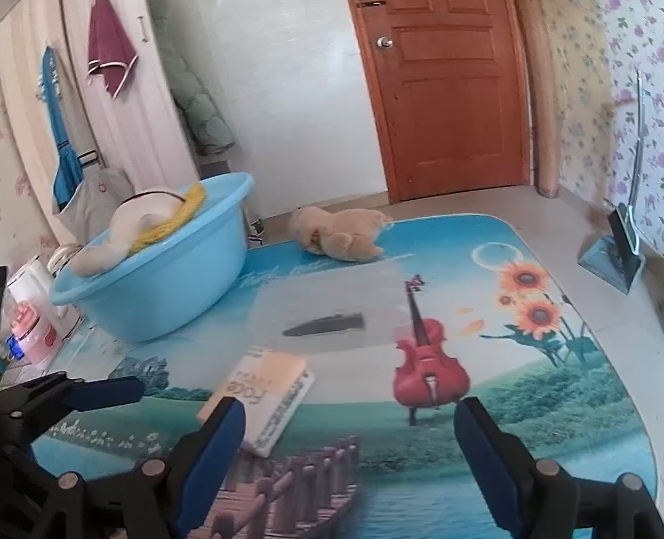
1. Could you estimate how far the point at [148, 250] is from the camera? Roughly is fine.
About 21 cm.
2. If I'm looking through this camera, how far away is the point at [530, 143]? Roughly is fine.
It's 152 cm away.
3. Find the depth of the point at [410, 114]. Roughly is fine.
Its depth is about 149 cm.
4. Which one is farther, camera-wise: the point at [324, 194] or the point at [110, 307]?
The point at [324, 194] is the more distant one.
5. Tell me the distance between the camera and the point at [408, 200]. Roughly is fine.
175 cm from the camera.
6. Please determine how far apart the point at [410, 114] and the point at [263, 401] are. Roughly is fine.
My estimate is 164 cm.
